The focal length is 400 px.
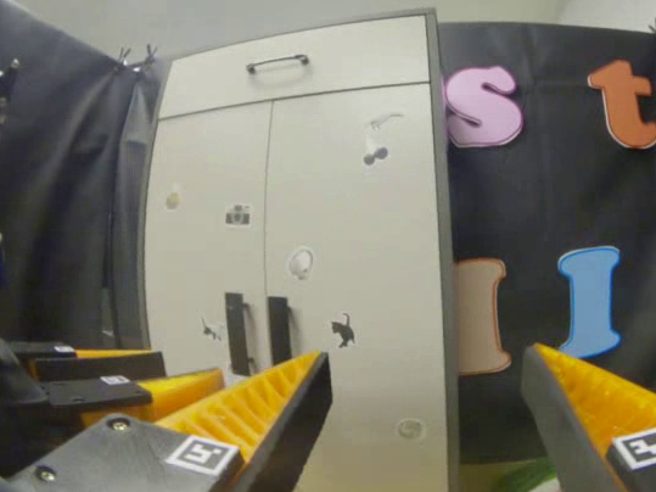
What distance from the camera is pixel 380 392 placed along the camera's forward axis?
0.519m

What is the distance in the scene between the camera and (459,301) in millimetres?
820

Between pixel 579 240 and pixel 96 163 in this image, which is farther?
pixel 96 163

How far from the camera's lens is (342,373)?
21.15 inches

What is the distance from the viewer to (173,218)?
0.635m

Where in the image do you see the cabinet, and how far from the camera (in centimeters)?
(323, 268), 55.1 centimeters

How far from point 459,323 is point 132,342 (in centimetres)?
93.8

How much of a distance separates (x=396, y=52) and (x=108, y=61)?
1.038m

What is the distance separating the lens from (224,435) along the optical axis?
99 millimetres

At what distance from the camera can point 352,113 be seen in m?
0.550

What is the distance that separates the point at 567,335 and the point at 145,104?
142.5cm

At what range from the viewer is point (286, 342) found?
1.771 feet

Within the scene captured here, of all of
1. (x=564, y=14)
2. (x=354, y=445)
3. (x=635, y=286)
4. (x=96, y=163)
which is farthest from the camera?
(x=564, y=14)

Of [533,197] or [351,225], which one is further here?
[533,197]

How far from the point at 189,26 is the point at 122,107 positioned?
163.1 centimetres

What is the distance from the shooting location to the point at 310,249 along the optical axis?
0.559 meters

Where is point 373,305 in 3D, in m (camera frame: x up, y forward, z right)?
(-0.092, 0.527, 0.059)

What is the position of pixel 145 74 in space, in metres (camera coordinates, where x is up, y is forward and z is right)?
(0.621, 1.136, -0.677)
